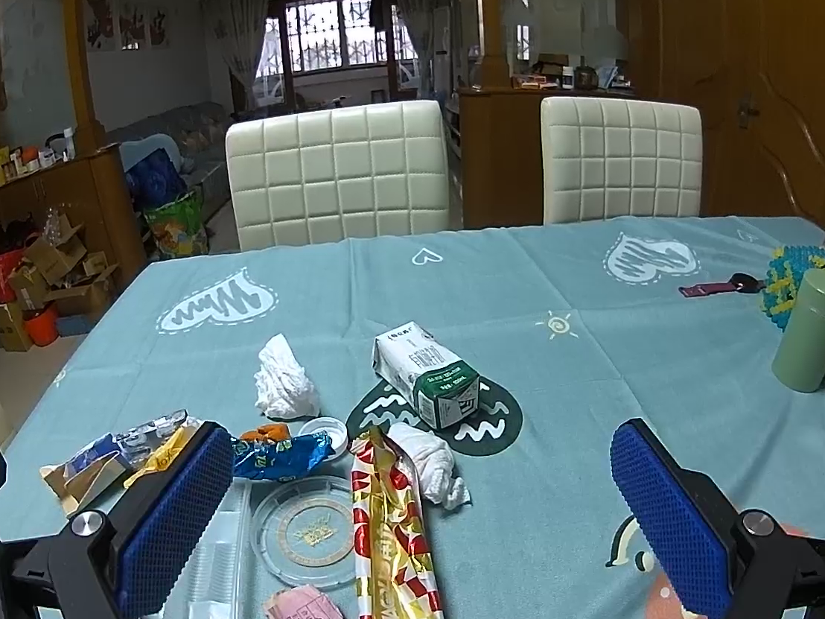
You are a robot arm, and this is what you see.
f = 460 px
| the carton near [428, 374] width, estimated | 5.4 cm. |
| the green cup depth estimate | 32.5 cm. |
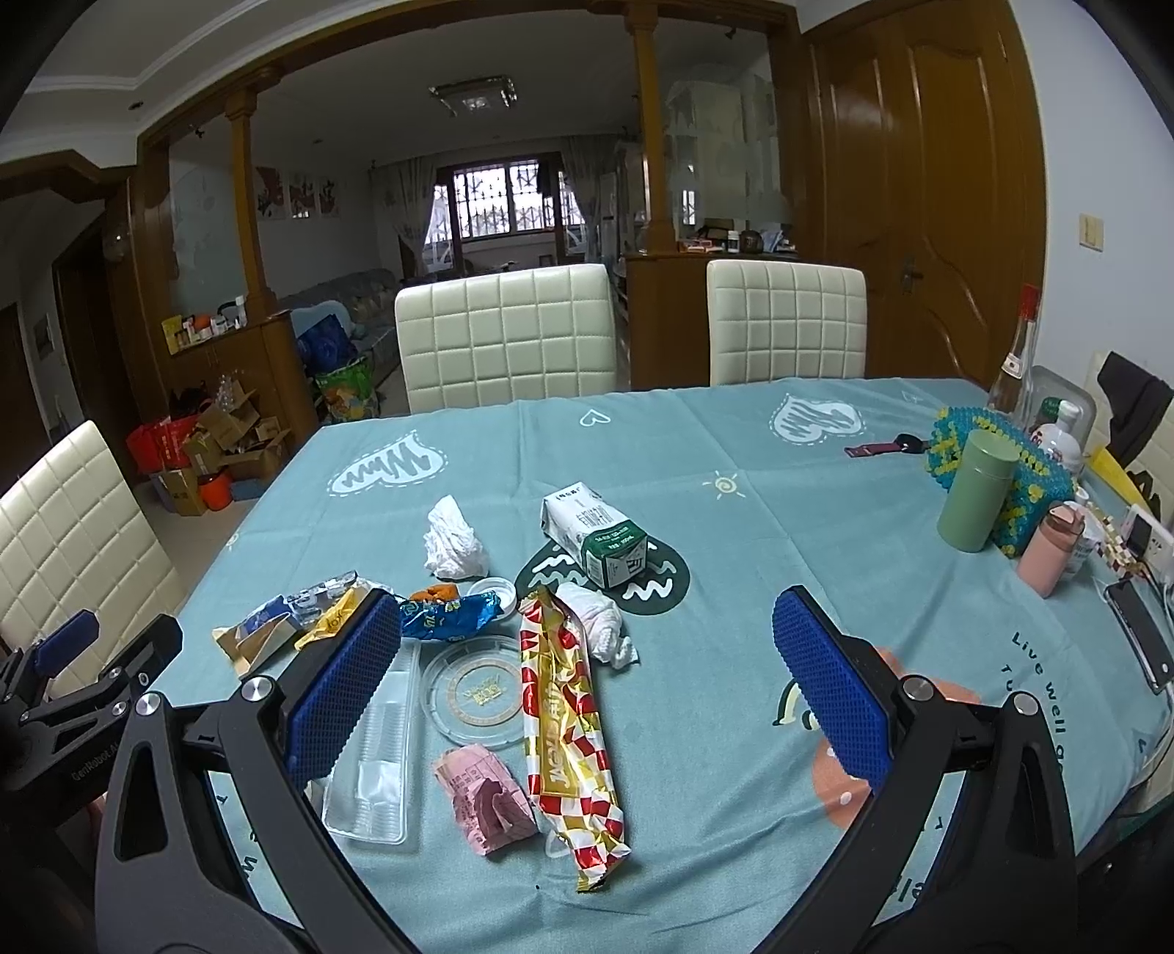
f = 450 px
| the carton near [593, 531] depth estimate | 36.5 cm. |
